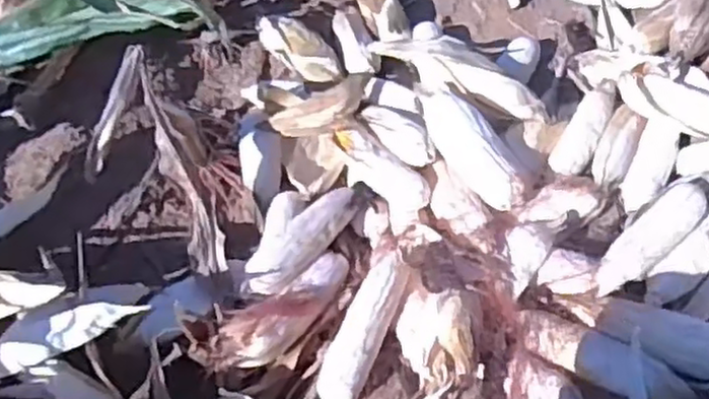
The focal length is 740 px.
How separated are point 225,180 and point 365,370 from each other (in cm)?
38.4

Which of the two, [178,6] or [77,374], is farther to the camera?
[178,6]

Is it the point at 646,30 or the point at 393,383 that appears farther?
the point at 646,30

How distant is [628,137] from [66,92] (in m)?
0.81

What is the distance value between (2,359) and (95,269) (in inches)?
8.32

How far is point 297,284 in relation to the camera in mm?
926

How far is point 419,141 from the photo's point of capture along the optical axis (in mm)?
990

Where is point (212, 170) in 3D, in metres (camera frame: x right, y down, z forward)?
(-0.197, -0.044, 1.101)

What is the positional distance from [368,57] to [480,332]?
50.1 centimetres

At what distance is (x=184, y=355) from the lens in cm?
88.7

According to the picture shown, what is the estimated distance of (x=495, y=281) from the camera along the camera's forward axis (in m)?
0.88

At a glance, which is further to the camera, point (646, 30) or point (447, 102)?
point (646, 30)

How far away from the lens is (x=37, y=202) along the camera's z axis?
103.8cm

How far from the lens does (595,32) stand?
1175mm

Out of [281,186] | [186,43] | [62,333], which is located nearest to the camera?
[62,333]

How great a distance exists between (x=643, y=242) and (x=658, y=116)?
0.22 metres

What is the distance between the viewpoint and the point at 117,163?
3.543 feet

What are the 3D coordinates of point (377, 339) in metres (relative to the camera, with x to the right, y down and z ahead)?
(0.031, 0.163, 0.884)

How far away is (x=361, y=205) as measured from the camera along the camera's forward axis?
0.99 m

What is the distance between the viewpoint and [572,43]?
3.864 feet

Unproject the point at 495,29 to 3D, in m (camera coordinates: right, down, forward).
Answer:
(0.244, -0.294, 1.239)

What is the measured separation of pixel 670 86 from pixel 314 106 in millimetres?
512

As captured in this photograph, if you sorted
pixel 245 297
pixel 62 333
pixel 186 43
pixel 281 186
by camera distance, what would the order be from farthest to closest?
pixel 186 43 → pixel 281 186 → pixel 245 297 → pixel 62 333
